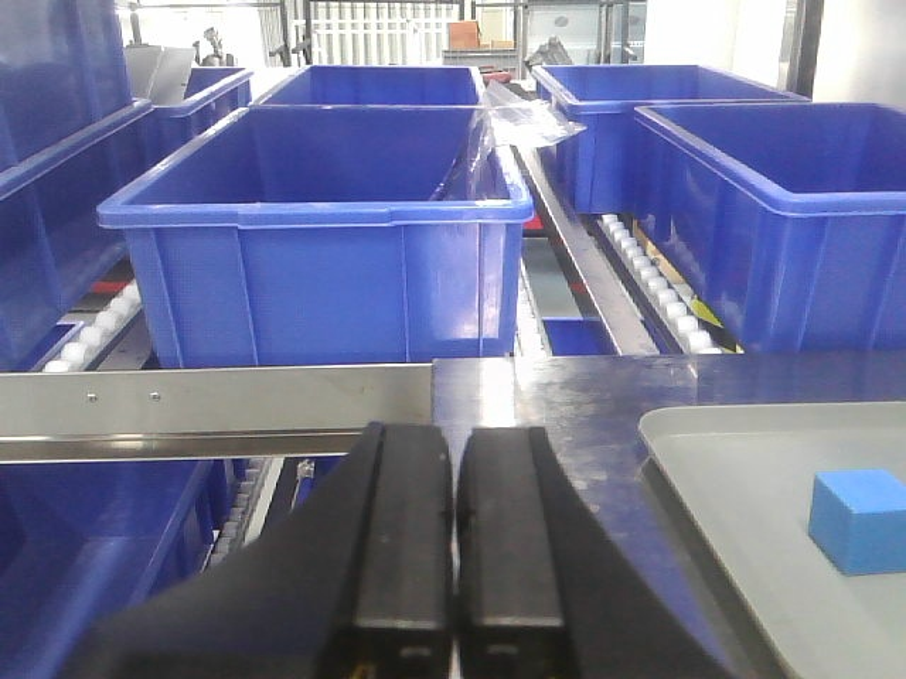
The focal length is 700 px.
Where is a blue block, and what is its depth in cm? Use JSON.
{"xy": [859, 519], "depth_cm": 31.4}
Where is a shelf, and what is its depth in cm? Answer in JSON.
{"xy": [214, 403], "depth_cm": 62.8}
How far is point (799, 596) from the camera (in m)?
0.316
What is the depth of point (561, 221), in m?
0.949
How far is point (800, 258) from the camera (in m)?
0.595
